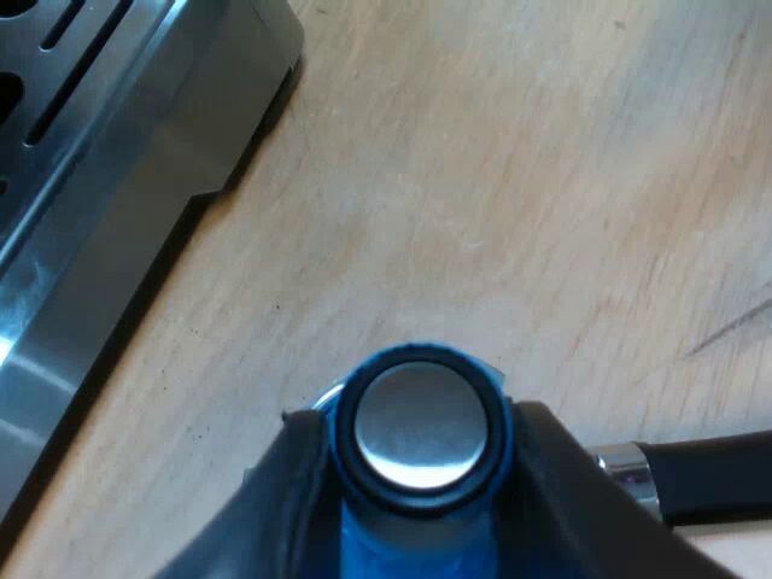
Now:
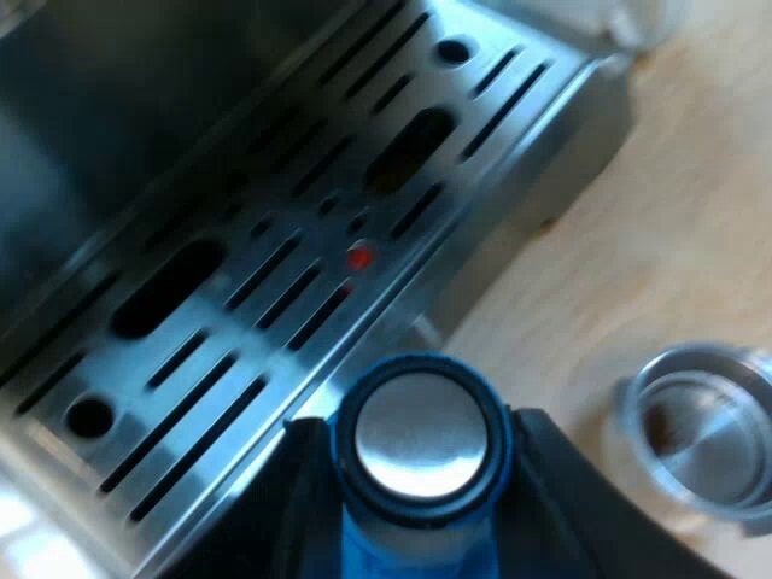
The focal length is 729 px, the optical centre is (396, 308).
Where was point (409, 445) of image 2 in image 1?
moved
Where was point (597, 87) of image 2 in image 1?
out of view
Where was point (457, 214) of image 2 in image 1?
out of view
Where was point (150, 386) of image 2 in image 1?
out of view
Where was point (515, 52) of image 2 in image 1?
out of view
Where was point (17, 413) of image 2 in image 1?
out of view
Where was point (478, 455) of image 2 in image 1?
moved
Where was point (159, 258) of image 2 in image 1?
out of view
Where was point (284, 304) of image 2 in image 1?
out of view
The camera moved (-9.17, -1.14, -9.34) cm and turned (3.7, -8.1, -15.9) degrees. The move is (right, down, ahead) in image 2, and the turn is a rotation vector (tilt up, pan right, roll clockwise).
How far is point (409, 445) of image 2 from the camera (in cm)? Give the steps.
In image 1: it moved, so can't triangulate
Estimated depth: about 10.1 cm
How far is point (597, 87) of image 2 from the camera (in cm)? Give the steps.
In image 1: out of view, so can't triangulate
Estimated depth: about 32.2 cm
